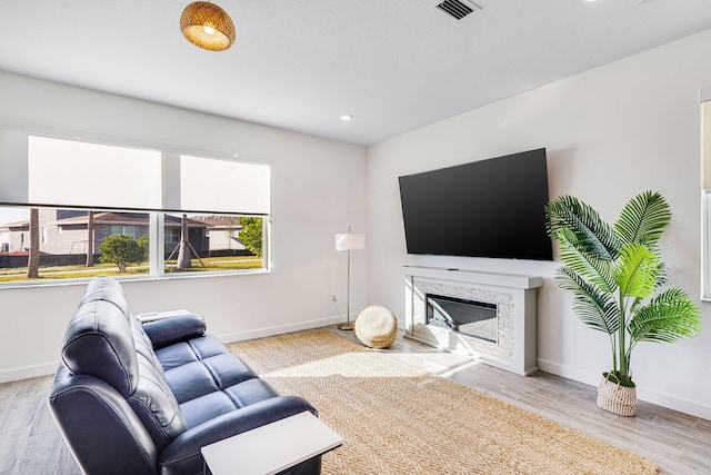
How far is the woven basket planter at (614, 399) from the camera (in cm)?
255.2
